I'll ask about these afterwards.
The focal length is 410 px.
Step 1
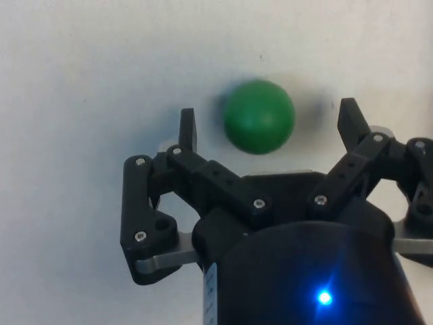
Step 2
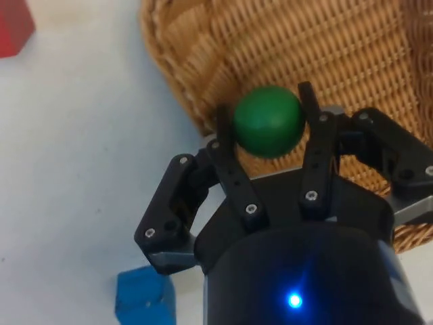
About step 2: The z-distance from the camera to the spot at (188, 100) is 26.0 centimeters.
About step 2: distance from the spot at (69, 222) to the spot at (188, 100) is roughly 19.8 centimeters
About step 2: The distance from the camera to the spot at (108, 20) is 28.2 centimeters.
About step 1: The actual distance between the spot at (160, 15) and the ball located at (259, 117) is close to 8.0 centimeters.
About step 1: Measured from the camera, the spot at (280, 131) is 23.0 centimeters away.
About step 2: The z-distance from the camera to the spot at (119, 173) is 36.1 centimeters.
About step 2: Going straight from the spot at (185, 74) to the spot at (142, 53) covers 6.1 centimeters.
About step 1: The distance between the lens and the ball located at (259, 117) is 22.4 centimeters.
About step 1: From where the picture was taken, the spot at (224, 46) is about 24.3 centimeters away.
